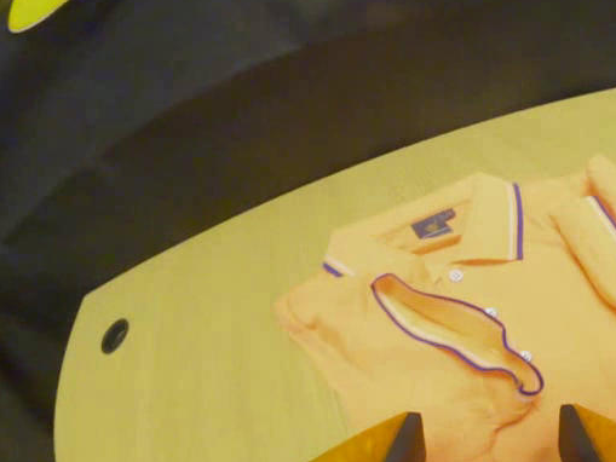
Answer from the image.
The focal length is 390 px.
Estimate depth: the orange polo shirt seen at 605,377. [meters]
Looks like 0.137 m.
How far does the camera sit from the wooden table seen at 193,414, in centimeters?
Its depth is about 26.1 cm.
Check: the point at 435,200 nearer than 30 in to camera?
yes
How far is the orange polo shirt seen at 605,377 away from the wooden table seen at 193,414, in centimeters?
About 28.1 cm.
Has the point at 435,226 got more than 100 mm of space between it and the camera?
yes
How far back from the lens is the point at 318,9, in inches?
Around 14.8 in.
